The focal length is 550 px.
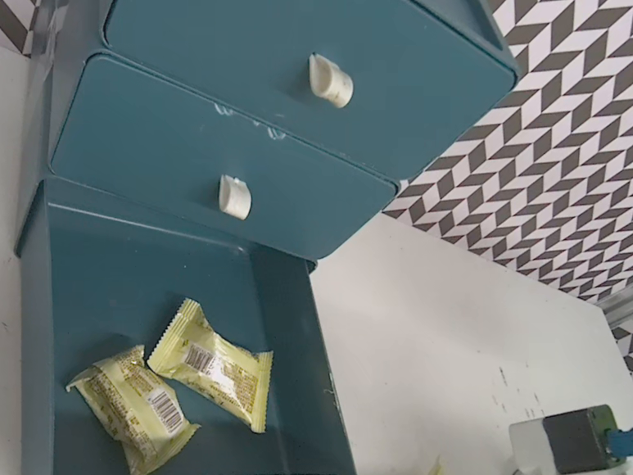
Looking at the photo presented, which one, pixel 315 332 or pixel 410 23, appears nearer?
pixel 410 23

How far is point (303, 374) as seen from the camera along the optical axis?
38.1cm

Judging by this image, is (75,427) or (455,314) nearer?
(75,427)

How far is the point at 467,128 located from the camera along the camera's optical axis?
1.058ft

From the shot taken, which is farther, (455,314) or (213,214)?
(455,314)

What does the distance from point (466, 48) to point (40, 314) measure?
9.26 inches

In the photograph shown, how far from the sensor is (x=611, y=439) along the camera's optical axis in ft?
1.062

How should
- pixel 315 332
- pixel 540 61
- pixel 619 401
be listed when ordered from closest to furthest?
pixel 315 332 < pixel 540 61 < pixel 619 401

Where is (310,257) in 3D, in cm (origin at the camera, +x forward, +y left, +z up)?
(39.2, 0.6, -1.5)

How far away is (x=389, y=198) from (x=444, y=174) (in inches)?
12.66

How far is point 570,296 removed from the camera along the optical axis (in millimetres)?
907

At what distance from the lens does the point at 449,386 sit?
1.893 ft

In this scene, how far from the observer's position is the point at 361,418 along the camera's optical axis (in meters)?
0.464

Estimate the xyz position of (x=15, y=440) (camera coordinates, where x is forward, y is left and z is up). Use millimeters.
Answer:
(262, 163, -104)

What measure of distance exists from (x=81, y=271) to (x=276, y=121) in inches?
6.53

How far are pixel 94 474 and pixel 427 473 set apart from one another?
301mm

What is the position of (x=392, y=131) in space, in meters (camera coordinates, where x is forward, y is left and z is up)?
(0.313, -0.035, 0.048)

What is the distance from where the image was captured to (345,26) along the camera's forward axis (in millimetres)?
260

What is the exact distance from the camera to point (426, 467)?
486 millimetres

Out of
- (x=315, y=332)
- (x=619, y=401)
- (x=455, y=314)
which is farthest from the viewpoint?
(x=619, y=401)

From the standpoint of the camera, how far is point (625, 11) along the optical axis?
0.567 m

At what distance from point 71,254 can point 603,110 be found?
0.535 meters

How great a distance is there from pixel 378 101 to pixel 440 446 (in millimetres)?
334
